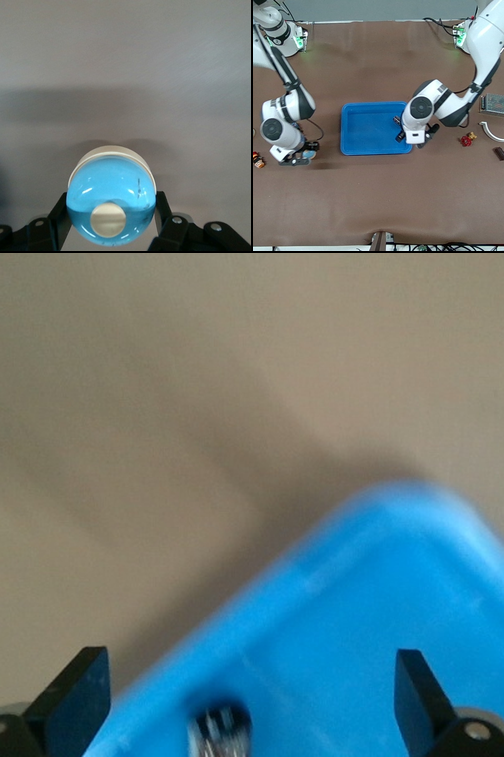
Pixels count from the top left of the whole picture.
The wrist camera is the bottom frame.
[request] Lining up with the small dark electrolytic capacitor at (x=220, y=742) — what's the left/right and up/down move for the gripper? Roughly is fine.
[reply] Left: 18 mm and down: 56 mm
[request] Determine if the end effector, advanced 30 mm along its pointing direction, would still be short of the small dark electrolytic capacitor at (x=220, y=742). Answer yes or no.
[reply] Yes
